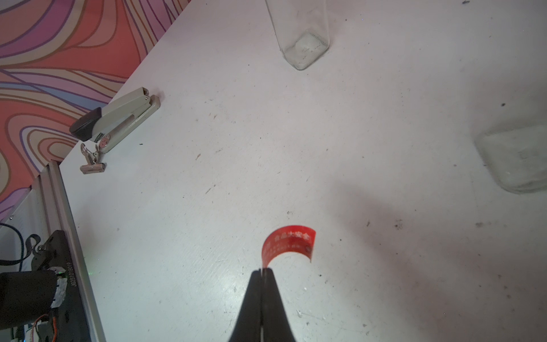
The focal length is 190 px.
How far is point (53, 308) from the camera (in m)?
0.267
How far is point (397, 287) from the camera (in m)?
0.155
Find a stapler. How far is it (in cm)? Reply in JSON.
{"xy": [109, 122], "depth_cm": 34.2}
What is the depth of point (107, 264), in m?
0.282
